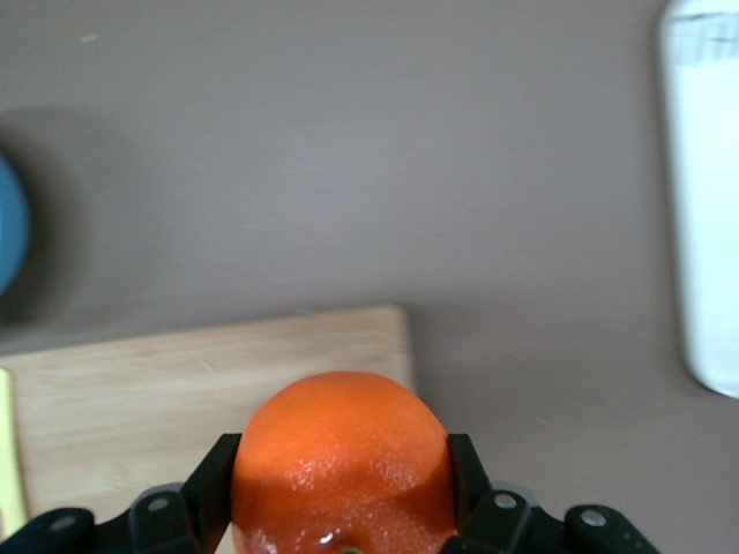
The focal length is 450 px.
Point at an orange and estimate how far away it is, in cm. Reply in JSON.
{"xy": [342, 470], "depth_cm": 12.6}
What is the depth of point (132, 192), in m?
0.264
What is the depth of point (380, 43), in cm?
26.8
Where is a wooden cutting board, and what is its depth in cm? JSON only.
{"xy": [121, 416], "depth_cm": 26.0}
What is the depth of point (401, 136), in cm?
27.3
